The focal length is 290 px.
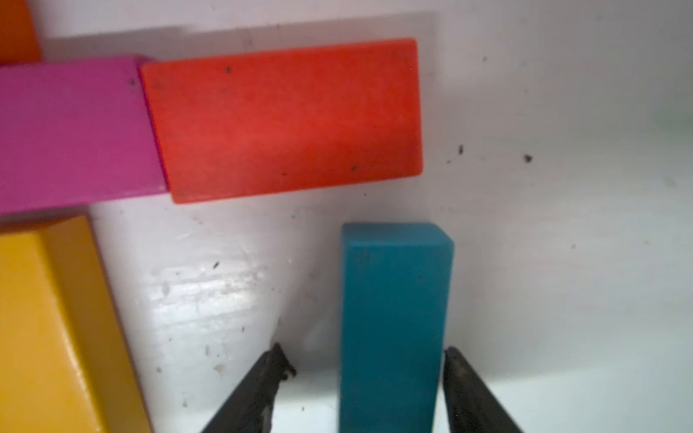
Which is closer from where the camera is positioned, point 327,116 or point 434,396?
point 327,116

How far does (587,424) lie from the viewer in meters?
0.11

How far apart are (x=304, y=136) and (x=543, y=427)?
0.13 metres

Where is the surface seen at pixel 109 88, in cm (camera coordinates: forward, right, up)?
(6.1, -4.9, 2.5)

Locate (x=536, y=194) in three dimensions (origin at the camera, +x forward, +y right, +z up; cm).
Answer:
(8.7, 5.8, 0.6)

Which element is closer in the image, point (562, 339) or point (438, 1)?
point (438, 1)

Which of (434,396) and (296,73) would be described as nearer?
(296,73)

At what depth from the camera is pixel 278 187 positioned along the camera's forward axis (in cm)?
6.9

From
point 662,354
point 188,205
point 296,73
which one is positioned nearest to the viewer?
point 296,73

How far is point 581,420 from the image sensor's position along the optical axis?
0.11 meters

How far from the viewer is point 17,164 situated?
6.4cm

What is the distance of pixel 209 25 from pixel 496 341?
0.12m

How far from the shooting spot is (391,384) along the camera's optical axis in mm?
83

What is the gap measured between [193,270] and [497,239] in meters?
0.09

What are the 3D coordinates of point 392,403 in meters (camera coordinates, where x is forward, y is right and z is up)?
(0.085, 0.013, -0.048)

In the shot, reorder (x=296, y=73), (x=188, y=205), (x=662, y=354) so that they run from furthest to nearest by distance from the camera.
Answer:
(x=662, y=354) → (x=188, y=205) → (x=296, y=73)

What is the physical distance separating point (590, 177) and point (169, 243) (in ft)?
0.41

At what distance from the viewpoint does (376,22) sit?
0.234ft

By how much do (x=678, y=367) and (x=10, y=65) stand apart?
21.7cm

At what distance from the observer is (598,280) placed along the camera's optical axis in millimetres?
96

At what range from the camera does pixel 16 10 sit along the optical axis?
0.06 meters

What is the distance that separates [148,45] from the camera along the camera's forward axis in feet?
0.23

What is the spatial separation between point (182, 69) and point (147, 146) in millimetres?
18
